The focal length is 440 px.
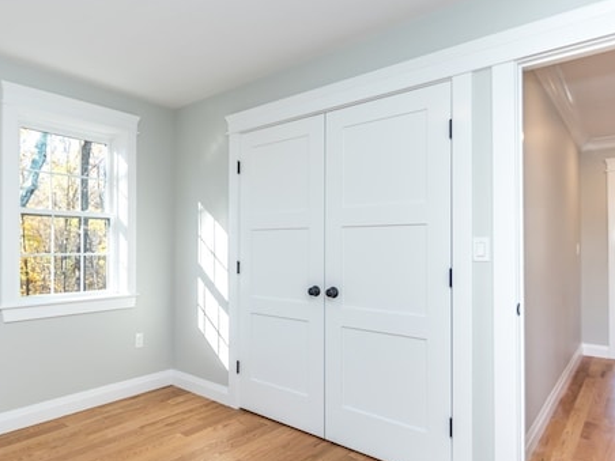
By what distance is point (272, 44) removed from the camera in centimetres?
276

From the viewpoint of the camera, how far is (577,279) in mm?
5133

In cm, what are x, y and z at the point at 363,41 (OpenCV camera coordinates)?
(33, -115, 275)

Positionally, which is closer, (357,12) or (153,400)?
(357,12)

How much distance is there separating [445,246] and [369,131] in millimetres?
825

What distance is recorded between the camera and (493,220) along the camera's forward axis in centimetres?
227

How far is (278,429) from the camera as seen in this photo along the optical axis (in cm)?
300

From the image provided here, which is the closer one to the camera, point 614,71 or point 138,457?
point 138,457

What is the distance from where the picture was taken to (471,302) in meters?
2.33

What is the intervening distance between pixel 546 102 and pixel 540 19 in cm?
139

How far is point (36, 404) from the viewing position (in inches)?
114

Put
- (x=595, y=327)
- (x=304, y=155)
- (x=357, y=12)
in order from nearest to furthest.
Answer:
1. (x=357, y=12)
2. (x=304, y=155)
3. (x=595, y=327)

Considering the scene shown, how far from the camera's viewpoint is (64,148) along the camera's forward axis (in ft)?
10.6

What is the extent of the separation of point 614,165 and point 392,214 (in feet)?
13.1

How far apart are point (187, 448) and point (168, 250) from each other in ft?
5.79

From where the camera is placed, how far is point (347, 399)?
2777 millimetres

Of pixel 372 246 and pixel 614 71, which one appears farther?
pixel 614 71

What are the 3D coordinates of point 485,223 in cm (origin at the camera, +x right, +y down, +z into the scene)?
(87, -3, 231)

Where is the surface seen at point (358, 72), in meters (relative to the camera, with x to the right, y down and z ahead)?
(0.30, -0.97, 2.77)

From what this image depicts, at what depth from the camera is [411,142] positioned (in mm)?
2552

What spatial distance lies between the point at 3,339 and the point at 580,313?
227 inches

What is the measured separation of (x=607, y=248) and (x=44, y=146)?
584cm

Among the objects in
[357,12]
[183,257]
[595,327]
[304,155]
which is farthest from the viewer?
[595,327]
